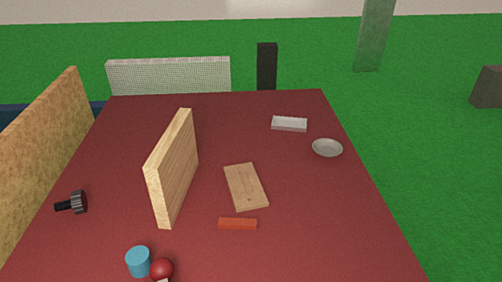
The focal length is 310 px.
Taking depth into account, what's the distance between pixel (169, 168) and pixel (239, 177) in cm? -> 19
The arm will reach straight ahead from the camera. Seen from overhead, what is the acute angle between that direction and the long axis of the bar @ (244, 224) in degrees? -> 86
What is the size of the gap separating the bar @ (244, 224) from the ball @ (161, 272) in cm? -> 11
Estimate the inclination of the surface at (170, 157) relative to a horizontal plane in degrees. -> 90
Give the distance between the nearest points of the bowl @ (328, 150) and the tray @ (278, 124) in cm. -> 6
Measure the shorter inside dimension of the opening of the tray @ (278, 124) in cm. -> 5
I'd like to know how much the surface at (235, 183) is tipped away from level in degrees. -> 0
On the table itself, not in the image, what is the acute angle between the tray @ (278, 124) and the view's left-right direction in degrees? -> 10
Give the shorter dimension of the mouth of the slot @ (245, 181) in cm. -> 2
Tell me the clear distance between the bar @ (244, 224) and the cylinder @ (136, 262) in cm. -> 13
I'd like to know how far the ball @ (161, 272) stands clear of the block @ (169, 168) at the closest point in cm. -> 8
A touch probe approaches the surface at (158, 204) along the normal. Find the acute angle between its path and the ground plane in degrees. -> 0
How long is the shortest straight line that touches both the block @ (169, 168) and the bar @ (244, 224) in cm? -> 9
